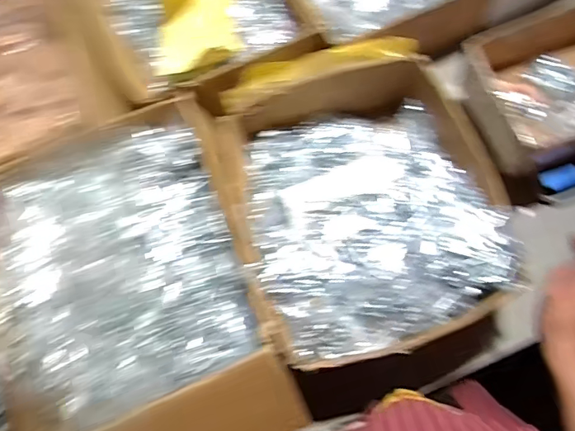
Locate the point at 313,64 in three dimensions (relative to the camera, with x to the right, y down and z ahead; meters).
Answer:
(0.033, -0.193, 0.610)

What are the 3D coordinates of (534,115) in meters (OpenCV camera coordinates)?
(0.326, -0.131, 0.601)

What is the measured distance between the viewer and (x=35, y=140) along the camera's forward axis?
0.675m

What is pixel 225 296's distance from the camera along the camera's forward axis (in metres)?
0.560

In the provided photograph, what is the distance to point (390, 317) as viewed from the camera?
51.0cm

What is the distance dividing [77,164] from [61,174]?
0.068 feet

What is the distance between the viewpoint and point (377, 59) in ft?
1.938

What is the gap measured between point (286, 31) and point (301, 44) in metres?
0.080

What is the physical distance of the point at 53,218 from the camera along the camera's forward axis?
1.978 feet

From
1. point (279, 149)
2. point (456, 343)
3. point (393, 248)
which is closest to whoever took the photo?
point (393, 248)

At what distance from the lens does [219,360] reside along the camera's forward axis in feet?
1.777

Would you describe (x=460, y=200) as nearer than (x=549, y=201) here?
Yes

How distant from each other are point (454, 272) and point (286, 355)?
0.190m

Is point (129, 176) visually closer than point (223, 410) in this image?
No

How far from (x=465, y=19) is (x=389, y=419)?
53.5 centimetres

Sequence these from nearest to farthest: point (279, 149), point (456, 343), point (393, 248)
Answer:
point (393, 248) → point (456, 343) → point (279, 149)

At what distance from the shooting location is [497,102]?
557mm

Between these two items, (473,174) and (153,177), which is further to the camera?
(153,177)

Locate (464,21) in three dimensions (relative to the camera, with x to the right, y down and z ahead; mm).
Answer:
(252, -277, 649)

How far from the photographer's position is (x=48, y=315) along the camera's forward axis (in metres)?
0.568

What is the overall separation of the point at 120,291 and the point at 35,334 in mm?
86

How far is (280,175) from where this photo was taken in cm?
60.7

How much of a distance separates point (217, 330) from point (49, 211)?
0.239 m
